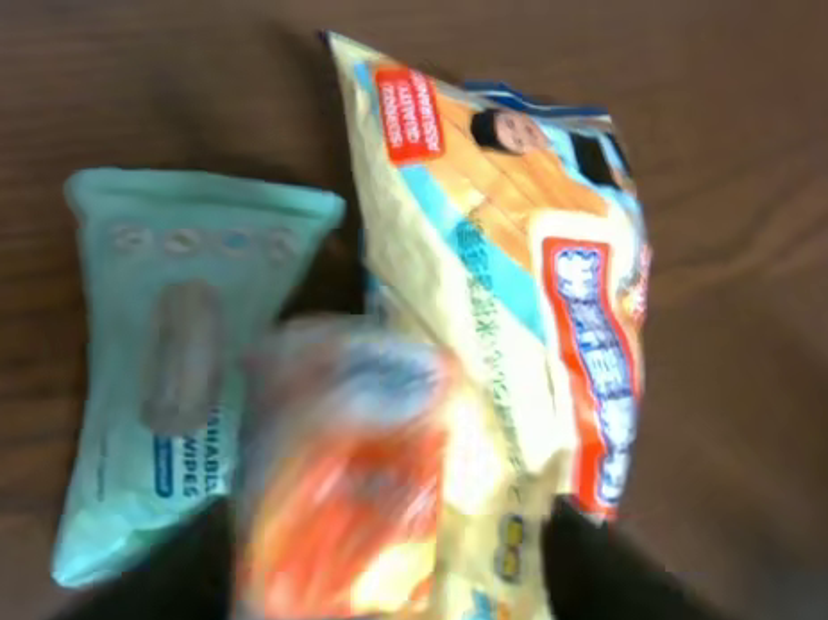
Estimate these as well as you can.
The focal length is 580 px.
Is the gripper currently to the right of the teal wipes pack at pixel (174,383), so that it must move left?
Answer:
Yep.
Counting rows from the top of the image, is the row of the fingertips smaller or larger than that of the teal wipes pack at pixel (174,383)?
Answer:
Larger.
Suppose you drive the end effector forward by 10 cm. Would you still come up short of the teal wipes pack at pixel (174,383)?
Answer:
Nope.
